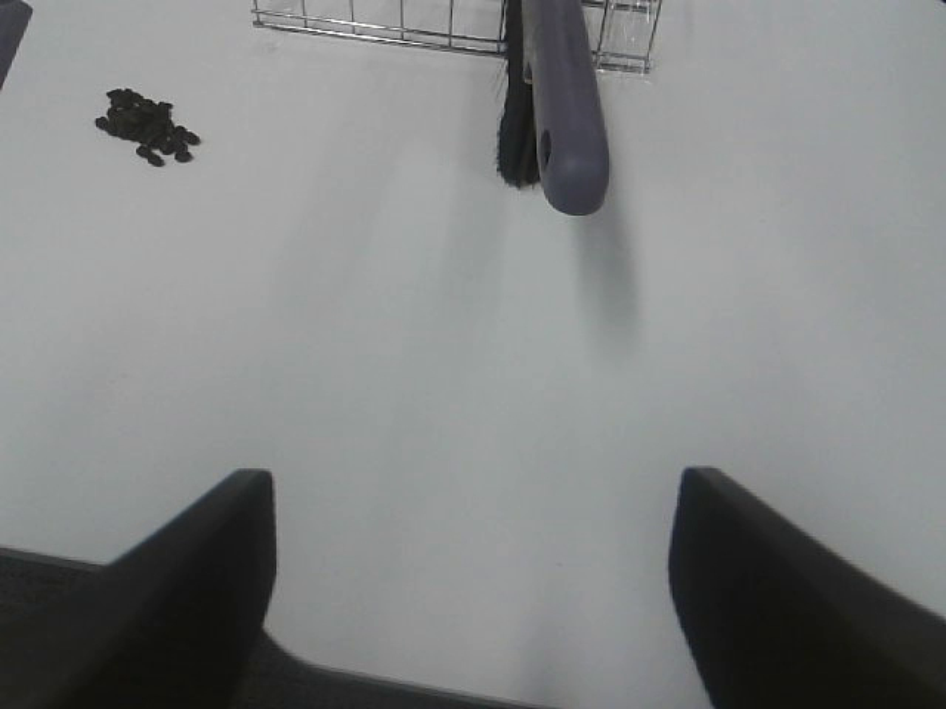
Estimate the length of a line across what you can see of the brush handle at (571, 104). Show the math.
True size ≈ 2.7 cm
Opposite edges: (536, 110), (599, 100)
Size in pixels = sqrt((599 - 536)^2 + (110 - 100)^2) = 64 px
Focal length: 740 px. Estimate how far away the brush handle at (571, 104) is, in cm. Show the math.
Depth = focal length * true size / size in pixels = 740 * 2.7 / 64 = 31.2 cm
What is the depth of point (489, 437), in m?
0.38
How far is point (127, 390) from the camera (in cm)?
38.8
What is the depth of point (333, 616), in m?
0.33
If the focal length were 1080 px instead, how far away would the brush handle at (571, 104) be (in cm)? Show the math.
Depth = focal length * true size / size in pixels = 1080 * 2.7 / 64 = 45.6 cm
